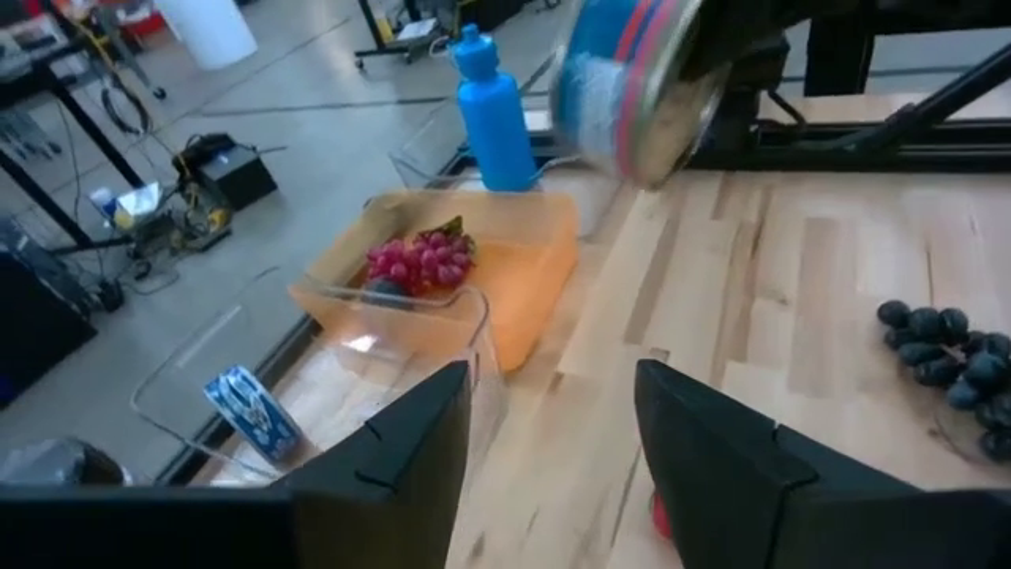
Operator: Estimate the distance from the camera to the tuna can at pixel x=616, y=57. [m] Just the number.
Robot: 0.203
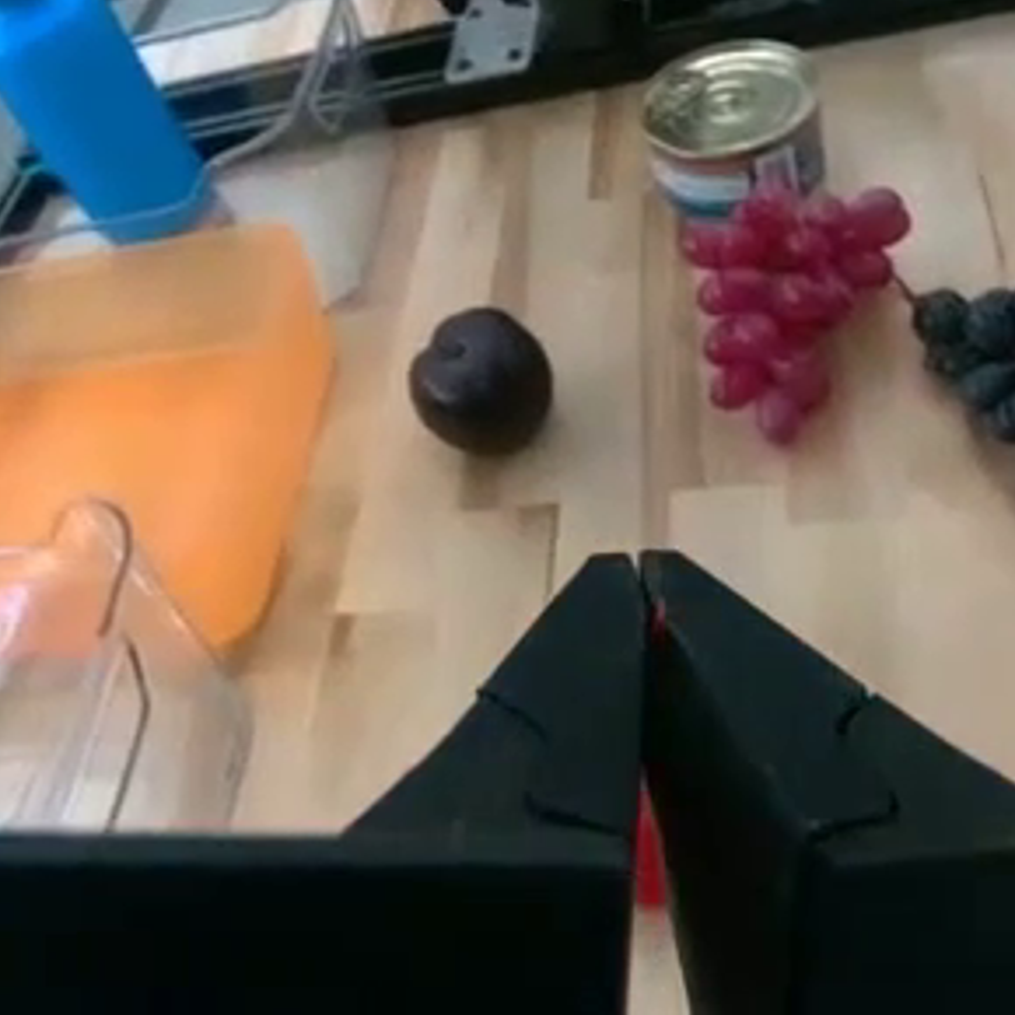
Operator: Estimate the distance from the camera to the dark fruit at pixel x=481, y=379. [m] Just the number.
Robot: 0.445
